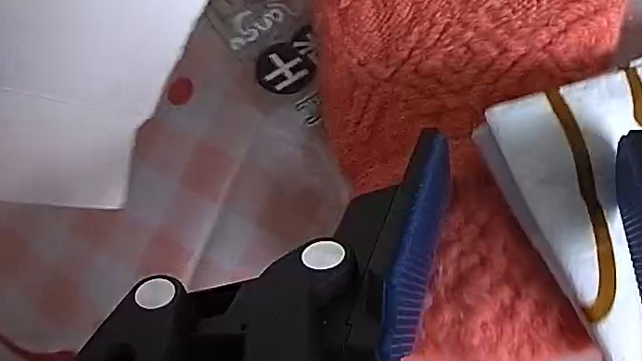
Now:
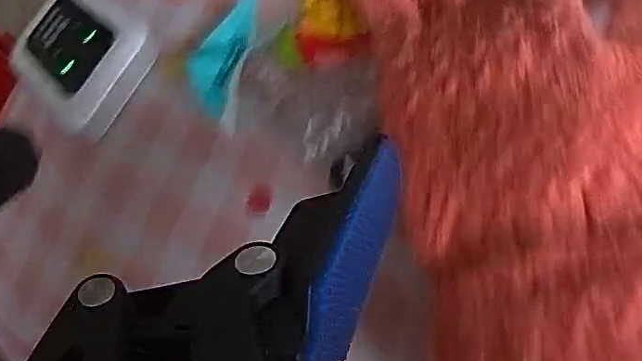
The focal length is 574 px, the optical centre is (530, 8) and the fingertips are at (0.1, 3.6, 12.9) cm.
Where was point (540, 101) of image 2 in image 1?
[476, 6]
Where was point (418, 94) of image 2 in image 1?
out of view
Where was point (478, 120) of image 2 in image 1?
[412, 18]
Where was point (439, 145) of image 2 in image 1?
[369, 40]
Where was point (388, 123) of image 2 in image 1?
[320, 16]
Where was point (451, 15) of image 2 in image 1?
out of view
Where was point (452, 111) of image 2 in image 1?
[386, 8]
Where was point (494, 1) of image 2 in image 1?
out of view
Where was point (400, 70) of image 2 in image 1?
out of view
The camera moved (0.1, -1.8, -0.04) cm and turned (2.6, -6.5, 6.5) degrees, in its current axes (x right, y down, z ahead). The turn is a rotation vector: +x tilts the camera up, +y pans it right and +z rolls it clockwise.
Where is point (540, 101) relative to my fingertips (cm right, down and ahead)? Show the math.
Match in image 1: (476, 6)
Lens distortion: small
With the camera's turn undone = (476, 6) rotated by (-2.6, 6.5, -6.5) degrees = (543, 34)
Shift in y = 34 - 101 = -67 px
Pixels from centre = 34 - 8 = 26 px
Depth = (focal length * move down - pixels from centre * move ahead) / shift = (574 * (-1.8) - 26 * (-0.04)) / (-67) = (-1033.2 - (-1.04)) / (-67) = -1032.16 / (-67) = 15.4 cm
Right of the camera = (x - centre x) * depth / focal length = (540 - 530) * 15.4 / 574 = 0.3 cm
Down from the camera = (y - centre y) * depth / focal length = (101 - 8) * 15.4 / 574 = 2.5 cm
From the fingertips = (right, down, depth) - fingertips = (0.3, 2.5, 15.4) - (0.1, 3.6, 12.9) = (0.2, -1.1, 2.5) cm
Would closing now pinch that exact spot? no
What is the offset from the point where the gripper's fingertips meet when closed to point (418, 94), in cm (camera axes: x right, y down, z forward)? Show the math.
Match in image 1: out of view, so can't triangulate
Depth by eye ~ 15.8 cm
Right of the camera = (x - centre x) * depth / focal length = (418 - 530) * 15.8 / 574 = -3.1 cm
Down from the camera = (y - centre y) * depth / focal length = (94 - 8) * 15.8 / 574 = 2.4 cm
From the fingertips = (right, down, depth) - fingertips = (-3.1, 2.4, 15.8) - (0.1, 3.6, 12.9) = (-3.2, -1.2, 2.9) cm
Would closing now pinch that exact spot? no
